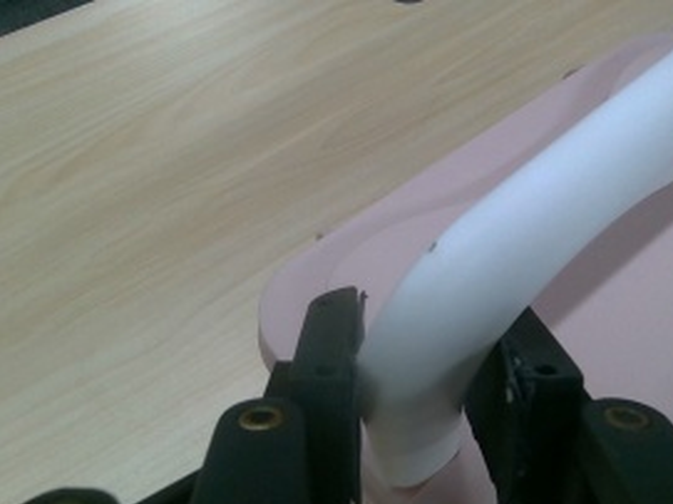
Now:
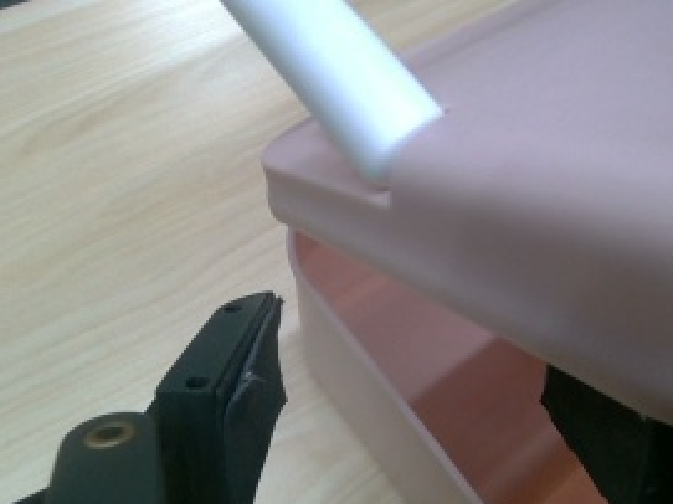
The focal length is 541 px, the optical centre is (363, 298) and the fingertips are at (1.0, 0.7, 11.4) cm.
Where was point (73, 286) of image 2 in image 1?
[61, 342]
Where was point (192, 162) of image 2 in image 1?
[177, 205]
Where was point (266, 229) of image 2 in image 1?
[255, 272]
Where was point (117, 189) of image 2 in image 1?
[101, 239]
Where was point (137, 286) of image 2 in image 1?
[126, 338]
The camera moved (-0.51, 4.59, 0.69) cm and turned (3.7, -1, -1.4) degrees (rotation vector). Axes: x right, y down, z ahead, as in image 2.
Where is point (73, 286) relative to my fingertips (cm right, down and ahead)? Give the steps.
Same point in image 1: (61, 342)
Lens distortion: small
Corrected for the turn = (61, 342) rotated by (-3.7, 1, 1.4) degrees = (70, 370)
Disparity in y = 370 - 286 = 84 px
Pixels from centre = 370 - 298 = 72 px
Depth = (focal length × move down - pixels from centre × move ahead) / disparity = (541 × 4.59 - 72 × 0.69) / 84 = (2483.19 - 49.68) / 84 = 2433.51 / 84 = 29.0 cm
Right of the camera = (x - centre x) × depth / focal length = (73 - 363) × 29.0 / 541 = -15.5 cm
Down from the camera = (y - centre y) × depth / focal length = (286 - 298) × 29.0 / 541 = -0.6 cm
From the fingertips = (right, down, depth) - fingertips = (-15.5, -0.6, 29.0) - (1.0, 0.7, 11.4) = (-16.5, -1.3, 17.6) cm
Between the fingers? no
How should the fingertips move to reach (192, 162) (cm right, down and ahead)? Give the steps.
Same point in image 1: (177, 205)
Lens distortion: small
Corrected for the turn = (177, 205) rotated by (-3.7, 1, 1.4) degrees = (191, 237)
Disparity in y = 237 - 162 = 75 px
Pixels from centre = 237 - 298 = -61 px
Depth = (focal length × move down - pixels from centre × move ahead) / disparity = (541 × 4.59 - (-61) × 0.69) / 75 = (2483.19 - (-42.09)) / 75 = 2525.28 / 75 = 33.7 cm
Right of the camera = (x - centre x) × depth / focal length = (192 - 363) × 33.7 / 541 = -10.7 cm
Down from the camera = (y - centre y) × depth / focal length = (162 - 298) × 33.7 / 541 = -8.5 cm
From the fingertips = (right, down, depth) - fingertips = (-10.7, -8.5, 33.7) - (1.0, 0.7, 11.4) = (-11.7, -9.2, 22.3) cm
Between the fingers? no
